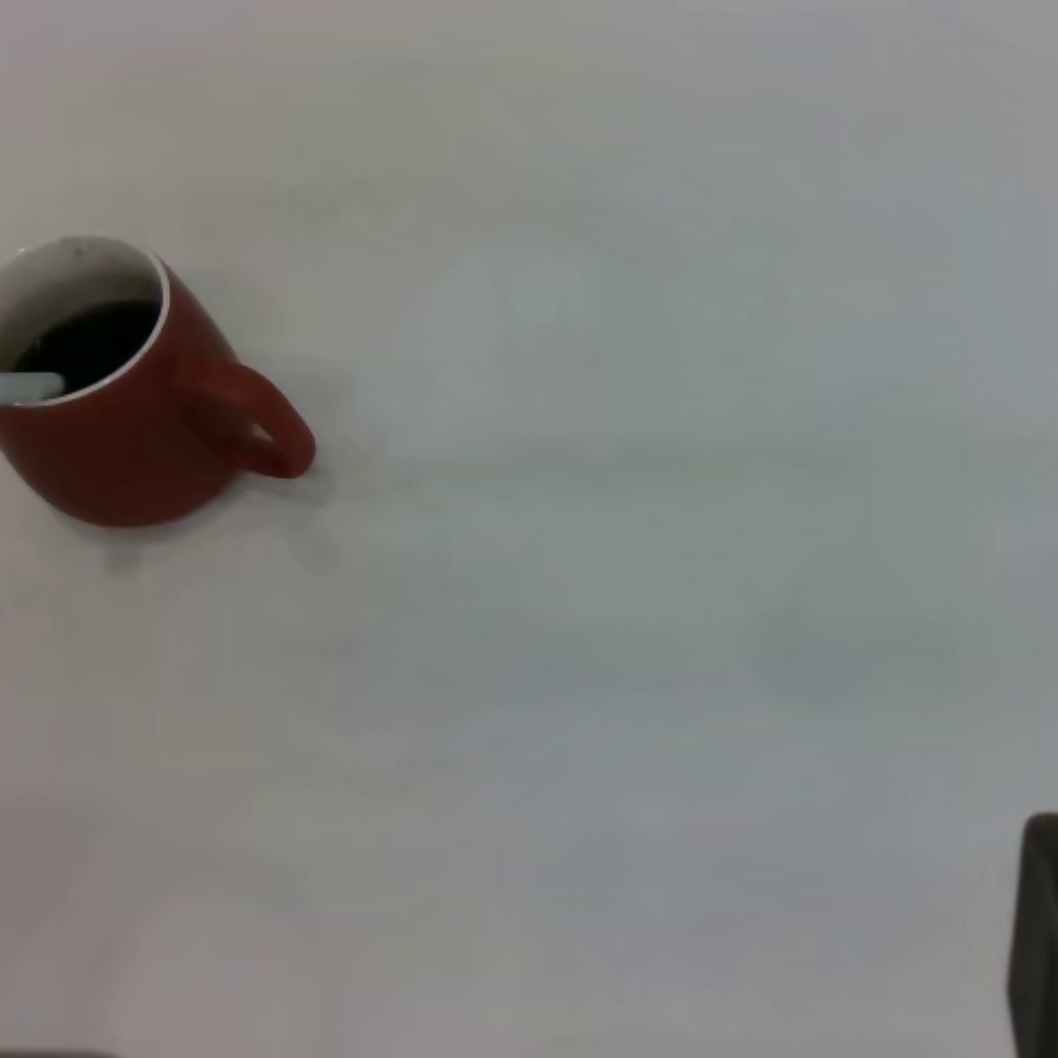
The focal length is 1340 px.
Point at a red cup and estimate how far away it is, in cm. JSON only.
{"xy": [128, 430], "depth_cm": 50.8}
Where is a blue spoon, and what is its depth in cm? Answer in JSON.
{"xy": [12, 391], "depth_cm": 50.4}
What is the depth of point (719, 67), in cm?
68.1
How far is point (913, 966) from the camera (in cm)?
45.7
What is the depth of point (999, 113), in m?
0.66
